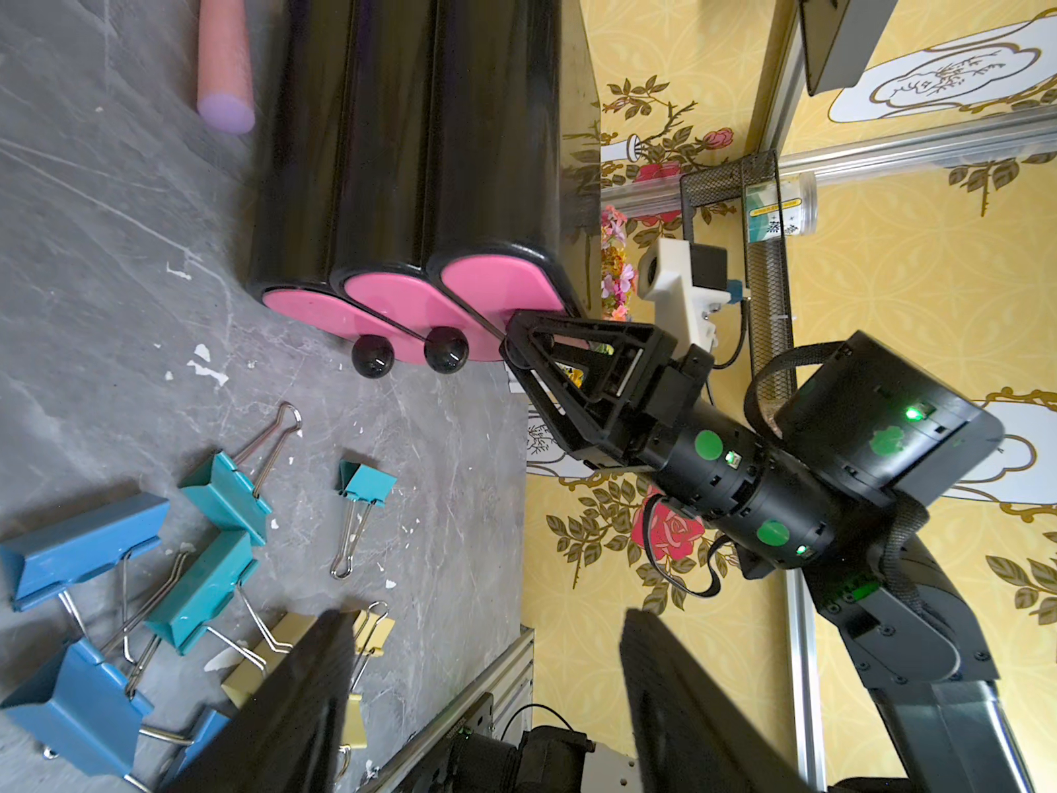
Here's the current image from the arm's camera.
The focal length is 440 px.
The span of the teal clip located at (202, 593) from edge to edge is 2.7 cm.
The segment joining the teal clip located at (202, 593) and the black knob located at (374, 351) has a length of 16.3 cm.
In this image, the depth of the black knob located at (374, 351) is roughly 31.1 cm.
